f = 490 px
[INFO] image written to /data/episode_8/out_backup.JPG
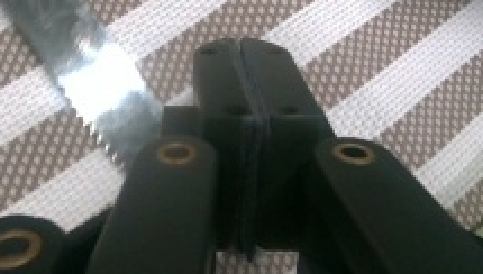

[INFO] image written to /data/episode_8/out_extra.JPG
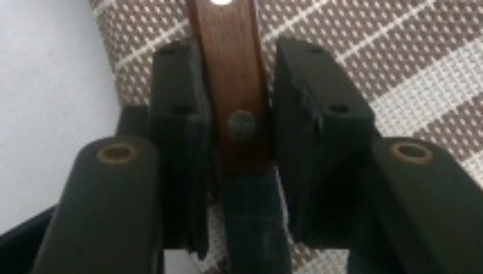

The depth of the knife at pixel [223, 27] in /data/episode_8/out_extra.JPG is 9.4 centimeters.
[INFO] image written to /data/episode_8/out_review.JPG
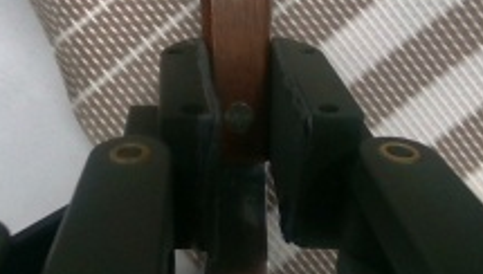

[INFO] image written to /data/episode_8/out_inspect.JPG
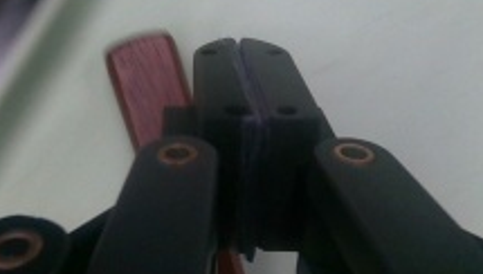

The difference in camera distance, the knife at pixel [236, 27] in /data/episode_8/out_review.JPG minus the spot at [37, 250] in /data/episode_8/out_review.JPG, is 2.3 centimeters.
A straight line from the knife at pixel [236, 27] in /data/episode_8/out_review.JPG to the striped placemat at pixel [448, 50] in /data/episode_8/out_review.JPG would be 5.0 centimeters long.
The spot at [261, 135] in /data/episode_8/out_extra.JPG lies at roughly 9.7 centimeters from the camera.
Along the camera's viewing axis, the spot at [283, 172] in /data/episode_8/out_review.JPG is 8.9 centimeters out.
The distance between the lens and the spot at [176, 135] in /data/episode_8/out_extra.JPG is 7.6 centimeters.
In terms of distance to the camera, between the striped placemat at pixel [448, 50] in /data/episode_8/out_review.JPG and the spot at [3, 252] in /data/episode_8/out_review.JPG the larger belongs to the striped placemat at pixel [448, 50] in /data/episode_8/out_review.JPG.
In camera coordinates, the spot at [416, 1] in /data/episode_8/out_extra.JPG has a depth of 10.9 centimeters.
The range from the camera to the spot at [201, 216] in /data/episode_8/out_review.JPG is 8.1 centimeters.
